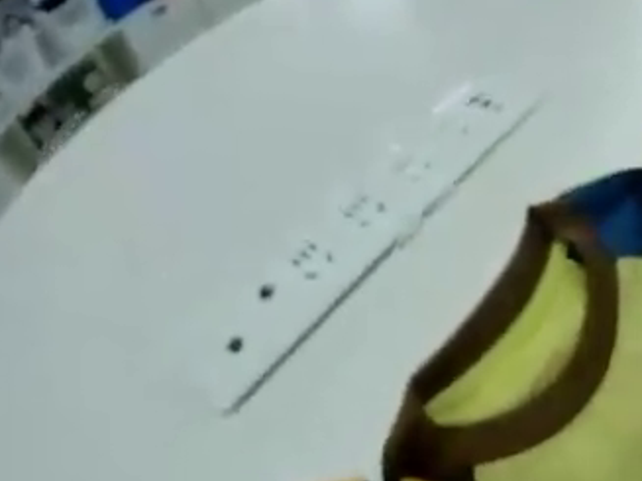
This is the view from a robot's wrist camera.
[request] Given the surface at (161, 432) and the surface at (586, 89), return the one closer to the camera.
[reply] the surface at (161, 432)
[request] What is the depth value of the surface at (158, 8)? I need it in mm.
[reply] 1619mm
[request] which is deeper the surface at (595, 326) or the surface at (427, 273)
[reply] the surface at (427, 273)
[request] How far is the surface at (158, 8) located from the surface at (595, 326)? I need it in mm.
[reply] 2058mm
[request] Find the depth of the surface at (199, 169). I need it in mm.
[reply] 343mm
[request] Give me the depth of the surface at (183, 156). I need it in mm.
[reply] 371mm
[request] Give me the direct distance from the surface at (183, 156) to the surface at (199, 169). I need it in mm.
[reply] 42mm
